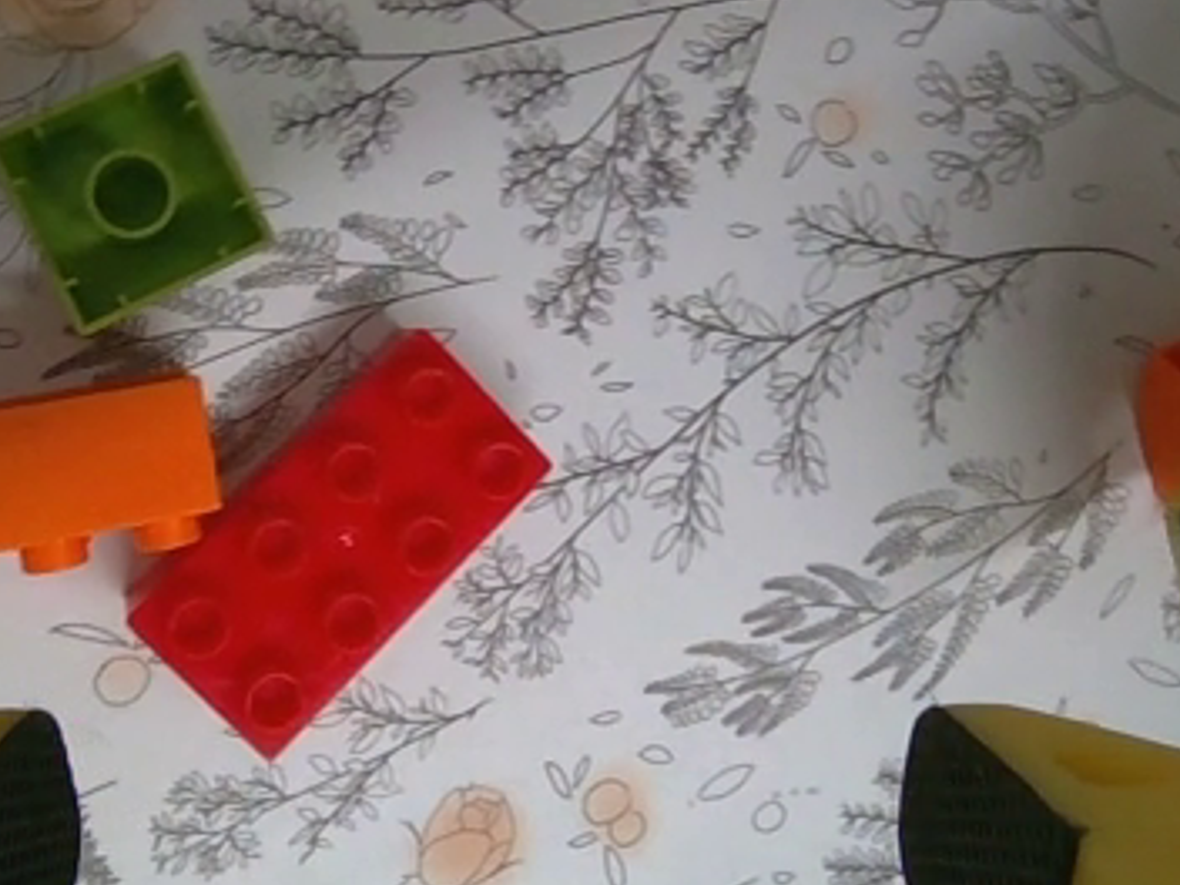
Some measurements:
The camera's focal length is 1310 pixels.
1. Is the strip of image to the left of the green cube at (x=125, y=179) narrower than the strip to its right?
Yes.
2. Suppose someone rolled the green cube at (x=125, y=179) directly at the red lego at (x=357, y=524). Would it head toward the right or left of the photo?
Right.
